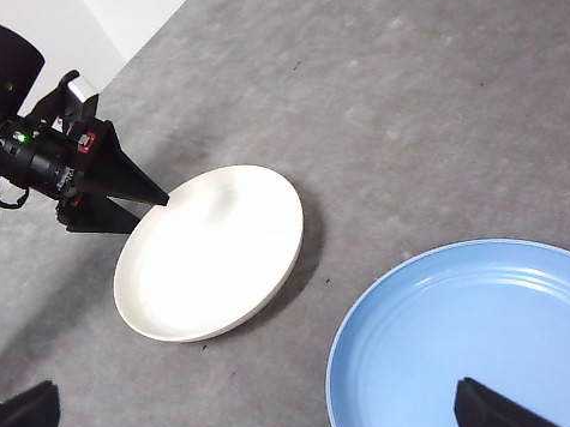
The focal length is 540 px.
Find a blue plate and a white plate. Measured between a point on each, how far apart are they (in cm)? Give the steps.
Blue plate: pixel (526, 317), depth: about 35.8 cm
White plate: pixel (208, 257), depth: about 52.3 cm
Difference in the image plane: about 22.8 cm
Depth difference = 52.3 - 35.8 = 16.5 cm
Total distance = sqrt(difference in the image plane^2 + depth difference^2) = sqrt(22.8^2 + 16.5^2) = 28.1 cm
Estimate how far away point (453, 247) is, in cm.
38.7
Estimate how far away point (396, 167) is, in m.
0.487
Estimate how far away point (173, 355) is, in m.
0.477
